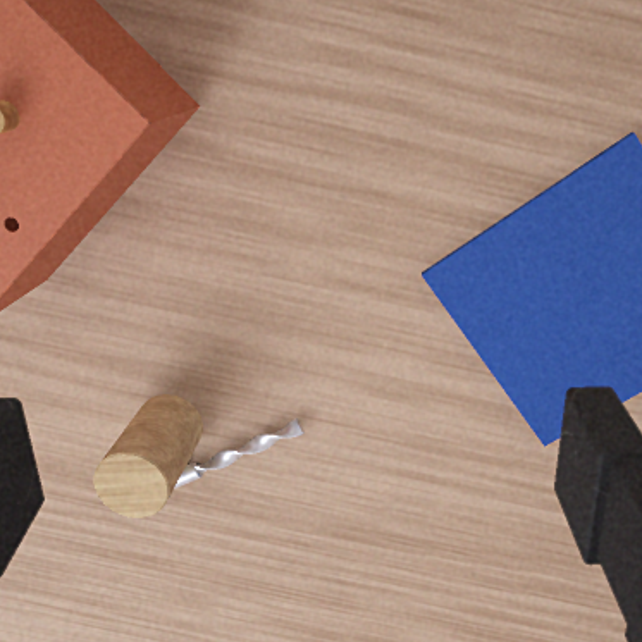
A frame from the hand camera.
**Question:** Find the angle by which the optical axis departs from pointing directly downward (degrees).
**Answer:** ~21°

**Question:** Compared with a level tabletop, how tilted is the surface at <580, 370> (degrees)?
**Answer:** ~0°

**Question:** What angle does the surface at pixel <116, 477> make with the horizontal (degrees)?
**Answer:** ~0°

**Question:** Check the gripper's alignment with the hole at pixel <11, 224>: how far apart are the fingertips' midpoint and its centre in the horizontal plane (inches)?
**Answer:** ~4 in

